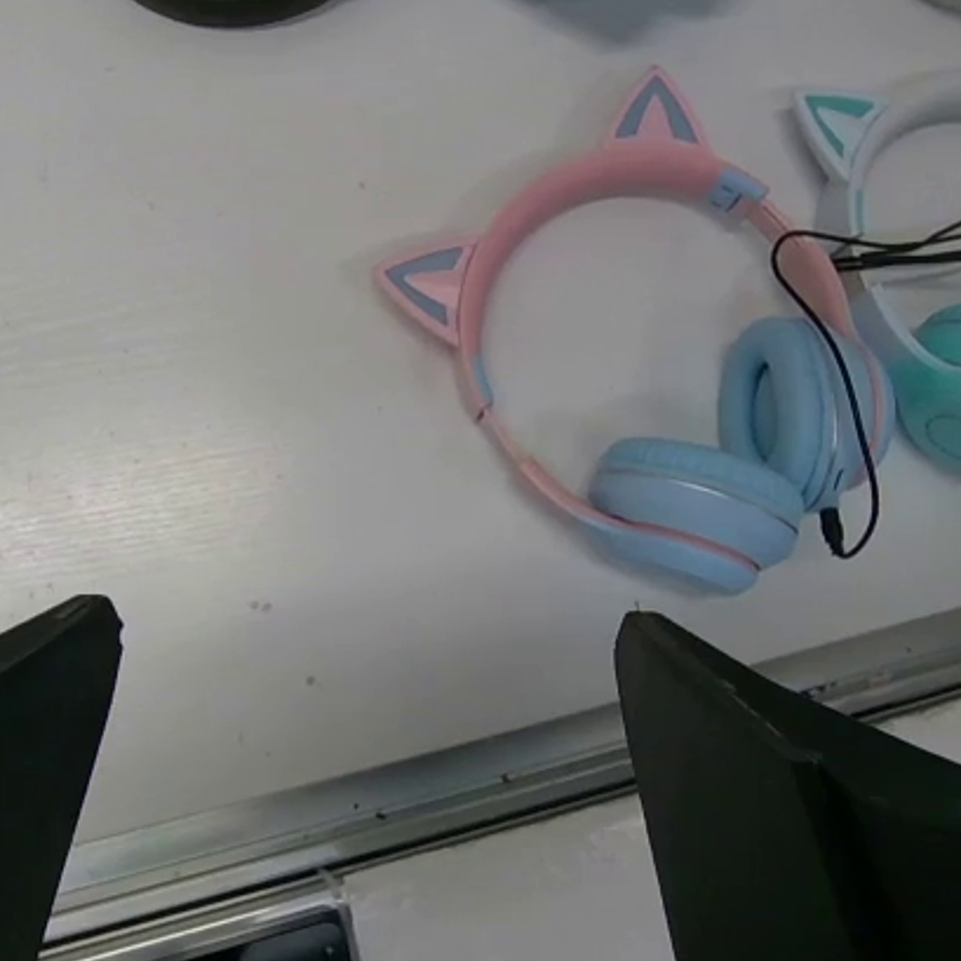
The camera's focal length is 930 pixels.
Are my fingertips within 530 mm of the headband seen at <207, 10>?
Yes
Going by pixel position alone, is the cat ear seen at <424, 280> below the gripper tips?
No
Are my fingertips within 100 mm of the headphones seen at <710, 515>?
No
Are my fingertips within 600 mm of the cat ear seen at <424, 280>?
Yes
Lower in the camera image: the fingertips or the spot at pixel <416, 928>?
The spot at pixel <416, 928>
